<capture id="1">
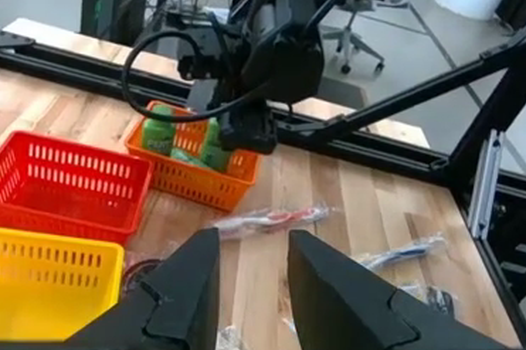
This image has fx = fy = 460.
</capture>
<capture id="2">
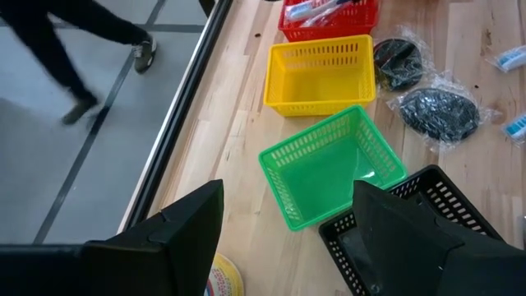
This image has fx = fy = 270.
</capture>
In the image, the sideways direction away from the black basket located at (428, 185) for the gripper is left.
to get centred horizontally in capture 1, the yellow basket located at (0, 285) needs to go right.
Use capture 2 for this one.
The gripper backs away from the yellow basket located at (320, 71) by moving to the left.
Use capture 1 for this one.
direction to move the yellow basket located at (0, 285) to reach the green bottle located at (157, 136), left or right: right
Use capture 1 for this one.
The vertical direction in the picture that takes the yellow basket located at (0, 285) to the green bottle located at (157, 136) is up.
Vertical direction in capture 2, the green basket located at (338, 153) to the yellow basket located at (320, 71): up.
